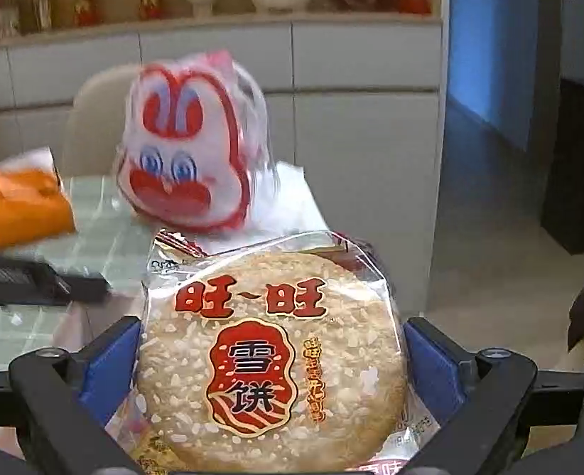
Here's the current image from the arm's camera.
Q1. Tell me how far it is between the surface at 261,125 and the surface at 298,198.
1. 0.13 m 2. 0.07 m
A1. 1.

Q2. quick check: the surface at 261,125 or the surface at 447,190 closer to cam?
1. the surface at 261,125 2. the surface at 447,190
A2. 1.

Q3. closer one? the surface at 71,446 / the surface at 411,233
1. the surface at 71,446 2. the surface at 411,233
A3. 1.

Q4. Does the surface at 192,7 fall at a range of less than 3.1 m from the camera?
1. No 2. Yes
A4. 2.

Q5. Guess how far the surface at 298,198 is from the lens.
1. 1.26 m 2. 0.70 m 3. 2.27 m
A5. 2.

